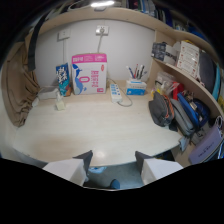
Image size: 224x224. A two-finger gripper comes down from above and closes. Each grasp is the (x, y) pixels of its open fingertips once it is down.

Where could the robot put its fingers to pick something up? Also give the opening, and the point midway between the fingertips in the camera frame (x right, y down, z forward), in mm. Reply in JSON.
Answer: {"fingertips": [[54, 97], [62, 94]], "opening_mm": 50, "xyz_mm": [-293, -89, 408]}

